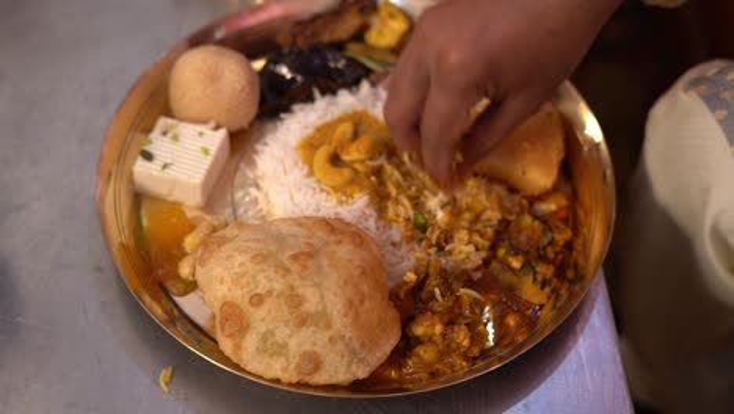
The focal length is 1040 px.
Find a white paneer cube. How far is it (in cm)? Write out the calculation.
Location: (181, 162)
Edges: (135, 182), (228, 140)
Size in the image = √((228 - 135)² + (182 - 140)²) = 102 px
Actual size ≈ 5.8 cm
Depth = focal length · actual size / size in the image = 1040 · 5.8 / 102 = 59.1 cm
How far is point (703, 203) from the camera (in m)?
0.60
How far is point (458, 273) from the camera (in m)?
0.57
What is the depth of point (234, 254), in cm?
52.7
